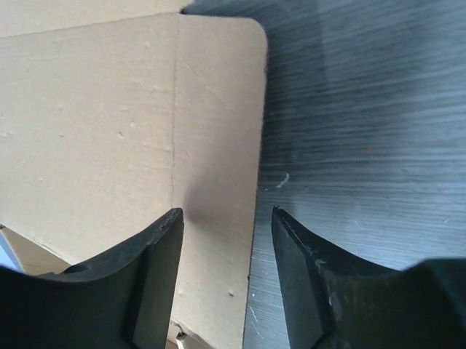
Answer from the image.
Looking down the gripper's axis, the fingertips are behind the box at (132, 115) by 5.9 centimetres.
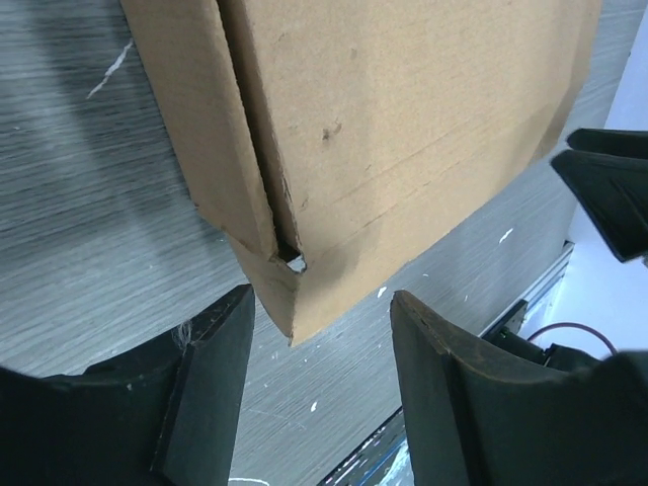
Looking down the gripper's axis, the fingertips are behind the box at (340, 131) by 2.4 centimetres.
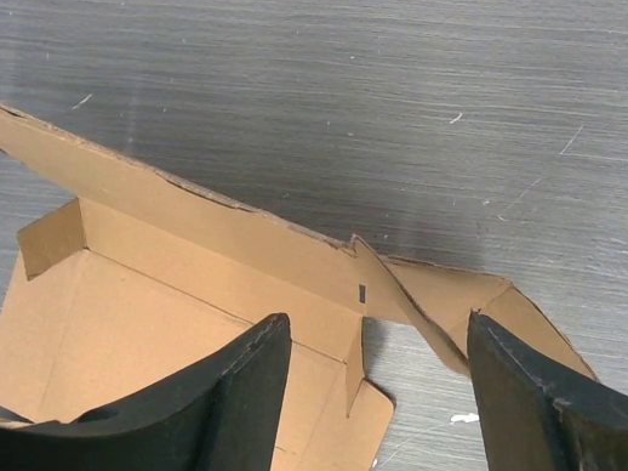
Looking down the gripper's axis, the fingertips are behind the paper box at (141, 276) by 17.7 centimetres.
